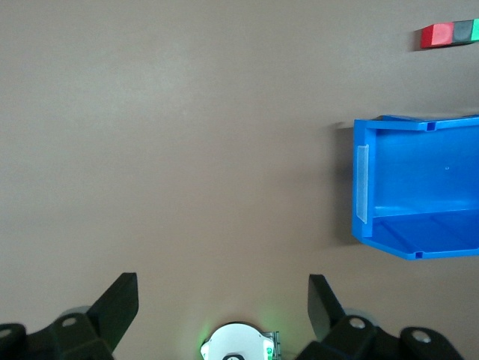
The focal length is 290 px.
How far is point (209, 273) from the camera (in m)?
0.669
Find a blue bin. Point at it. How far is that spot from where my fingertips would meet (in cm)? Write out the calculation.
Where the fingertips would meet: at (223, 293), depth: about 16.4 cm
Blue bin: at (361, 187), depth: about 55.1 cm
Ahead = object depth - fingertip depth = 55.1 - 16.4 = 38.7 cm
Right of the fingertips: about 23.7 cm
Down from the fingertips: about -5.3 cm
Straight-line distance = sqrt(ahead^2 + right^2 + down^2) = sqrt(38.7^2 + 23.7^2 + (-5.3)^2) = 45.7 cm
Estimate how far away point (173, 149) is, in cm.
59.1
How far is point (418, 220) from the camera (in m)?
0.600
